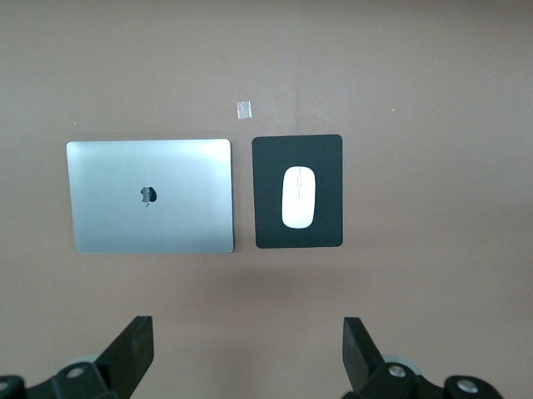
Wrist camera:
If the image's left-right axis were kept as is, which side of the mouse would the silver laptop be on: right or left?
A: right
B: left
B
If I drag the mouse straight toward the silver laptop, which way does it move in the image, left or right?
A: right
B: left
B
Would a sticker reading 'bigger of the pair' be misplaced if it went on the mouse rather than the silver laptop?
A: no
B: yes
B
